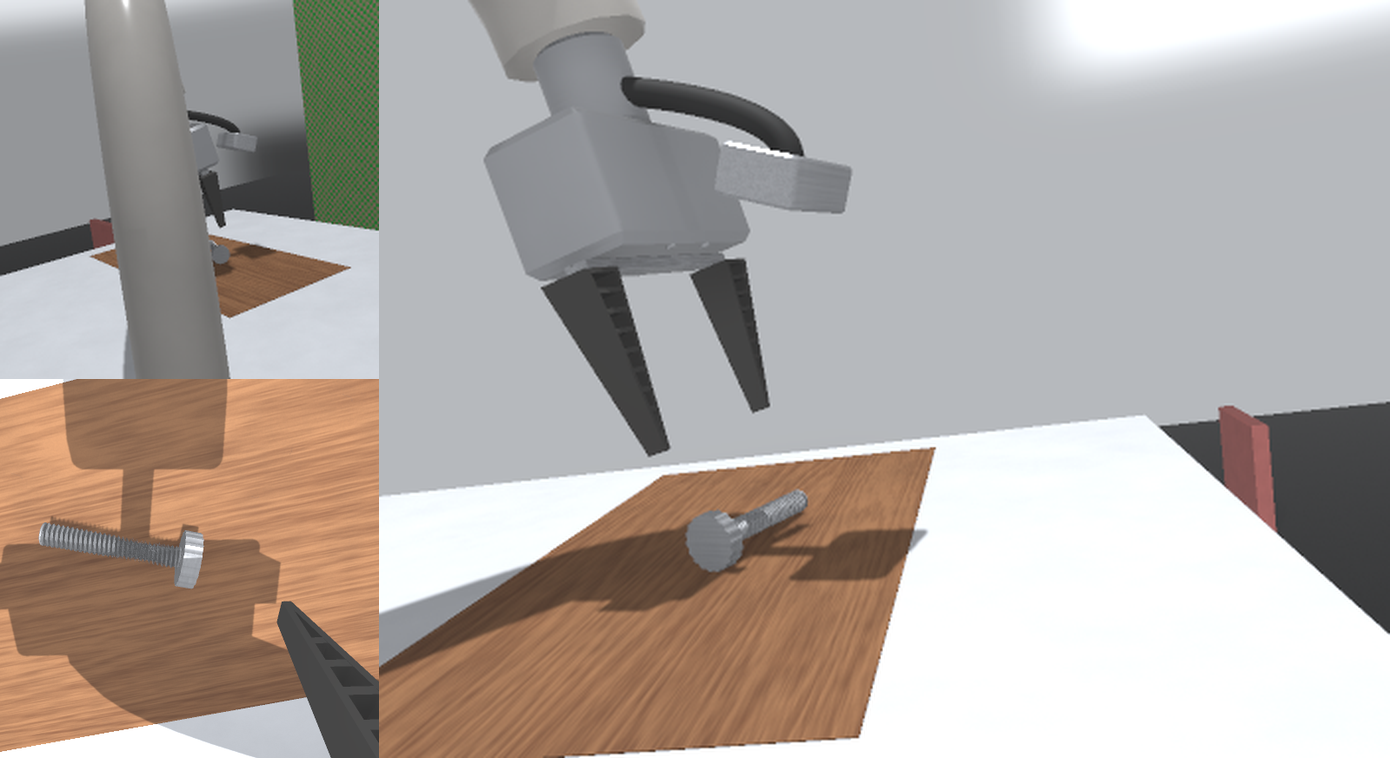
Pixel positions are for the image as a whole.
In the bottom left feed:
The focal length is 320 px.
From this vantage point, how far off is the bolt at pixel 117,546 (cm)? Leave out the unit. Answer: 15.1
What's the distance to the spot at pixel 221,724 from the camera position (cm)? Leave out the unit. Answer: 22.2
How much distance separates the camera from the spot at pixel 199,608 (cm)? Leave out the unit. Answer: 18.8
What is the distance between the camera and the spot at pixel 213,492 (cm)? Leave out the unit. Answer: 16.5
